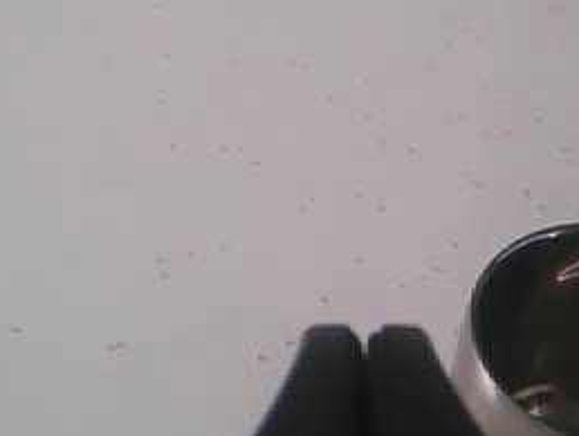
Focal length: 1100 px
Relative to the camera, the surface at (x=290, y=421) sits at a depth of 10 centimetres.
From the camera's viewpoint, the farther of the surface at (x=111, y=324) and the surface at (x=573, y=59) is the surface at (x=573, y=59).
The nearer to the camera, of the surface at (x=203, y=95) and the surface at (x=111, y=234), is the surface at (x=111, y=234).
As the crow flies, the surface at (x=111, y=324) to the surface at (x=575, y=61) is 22 centimetres.
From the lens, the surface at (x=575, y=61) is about 44 centimetres away.
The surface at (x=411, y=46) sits 45 centimetres from the camera.
